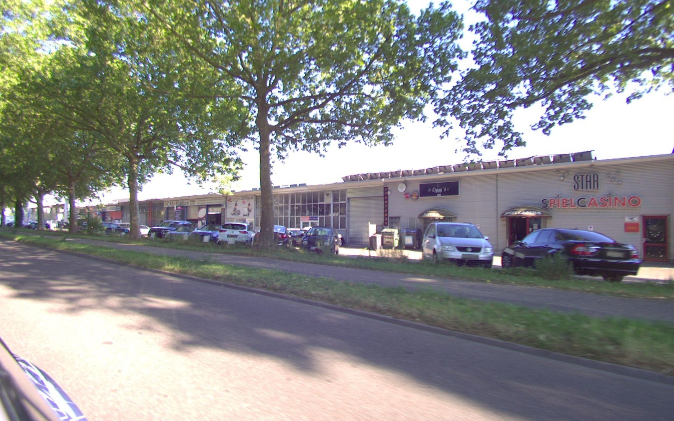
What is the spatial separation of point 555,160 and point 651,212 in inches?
210

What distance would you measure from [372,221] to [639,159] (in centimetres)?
1711

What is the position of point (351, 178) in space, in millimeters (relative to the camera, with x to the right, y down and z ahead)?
(1280, -2692, 31533)

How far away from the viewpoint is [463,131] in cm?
1246

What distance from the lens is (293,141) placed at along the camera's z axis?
62.7 ft

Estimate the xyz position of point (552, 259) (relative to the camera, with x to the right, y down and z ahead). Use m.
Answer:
(6.13, 1.35, 10.30)

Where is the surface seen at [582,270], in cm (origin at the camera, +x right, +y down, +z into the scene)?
(602, 143, 888)

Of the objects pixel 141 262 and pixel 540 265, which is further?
pixel 141 262

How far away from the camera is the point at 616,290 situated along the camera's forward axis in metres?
7.14

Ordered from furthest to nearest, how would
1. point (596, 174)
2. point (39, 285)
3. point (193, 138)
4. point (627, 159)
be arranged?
1. point (193, 138)
2. point (596, 174)
3. point (627, 159)
4. point (39, 285)

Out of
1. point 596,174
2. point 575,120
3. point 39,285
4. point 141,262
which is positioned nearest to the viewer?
point 39,285

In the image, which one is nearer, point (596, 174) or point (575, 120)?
point (575, 120)

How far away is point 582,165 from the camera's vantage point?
1973 cm

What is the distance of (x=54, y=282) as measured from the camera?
9419 mm

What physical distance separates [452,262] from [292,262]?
17.4ft

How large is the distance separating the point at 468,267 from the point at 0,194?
71.3 metres

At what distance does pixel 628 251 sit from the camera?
894 cm

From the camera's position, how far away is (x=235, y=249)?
17.6 meters

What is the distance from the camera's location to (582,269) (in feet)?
29.1

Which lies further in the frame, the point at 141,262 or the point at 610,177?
the point at 610,177

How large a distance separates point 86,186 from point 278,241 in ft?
117

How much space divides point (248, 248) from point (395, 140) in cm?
944

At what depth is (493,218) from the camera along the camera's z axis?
2309 centimetres
